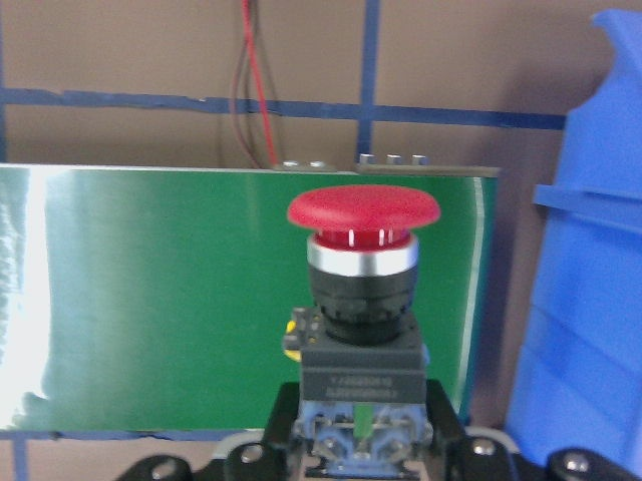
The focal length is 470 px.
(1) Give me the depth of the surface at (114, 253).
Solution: The depth is 247 millimetres.
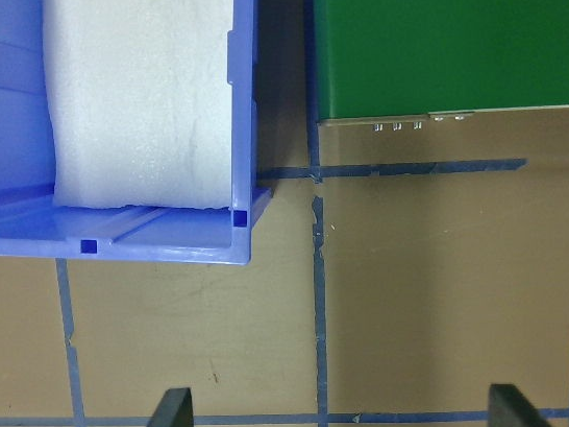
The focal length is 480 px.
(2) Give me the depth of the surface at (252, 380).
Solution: The depth is 463 millimetres.
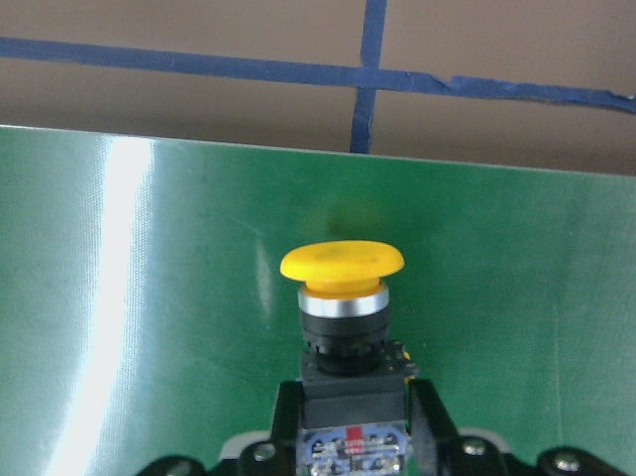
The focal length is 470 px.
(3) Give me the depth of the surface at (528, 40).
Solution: The depth is 228 millimetres.
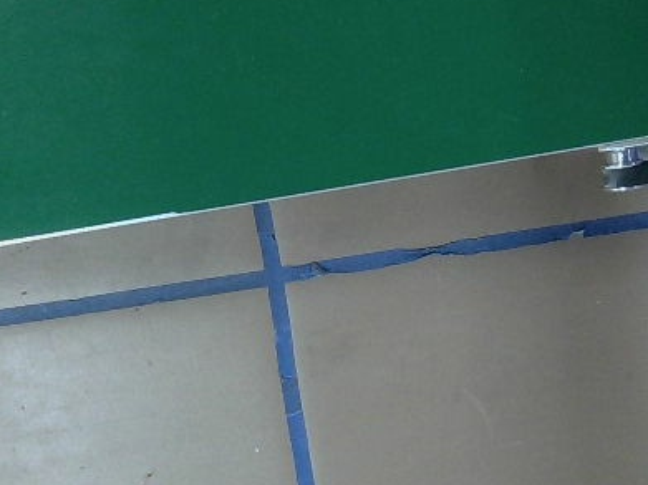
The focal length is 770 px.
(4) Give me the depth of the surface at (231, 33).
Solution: The depth is 363 millimetres.
